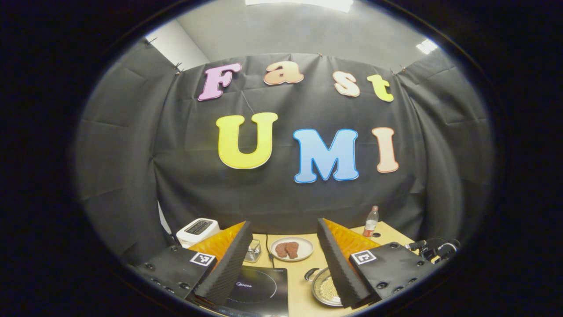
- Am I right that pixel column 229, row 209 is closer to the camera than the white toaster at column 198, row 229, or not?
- no
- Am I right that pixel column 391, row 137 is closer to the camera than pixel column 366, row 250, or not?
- no
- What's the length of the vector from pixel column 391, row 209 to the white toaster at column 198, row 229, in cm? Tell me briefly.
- approx 119.3 cm
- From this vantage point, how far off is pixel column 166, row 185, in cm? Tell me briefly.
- Looks like 71.7 cm.
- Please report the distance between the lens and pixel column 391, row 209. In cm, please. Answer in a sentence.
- It's about 71.4 cm away.
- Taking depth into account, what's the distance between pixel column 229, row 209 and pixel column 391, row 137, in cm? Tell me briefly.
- Straight line: 115.2 cm.
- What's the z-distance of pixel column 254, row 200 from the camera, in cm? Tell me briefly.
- About 73.5 cm from the camera.
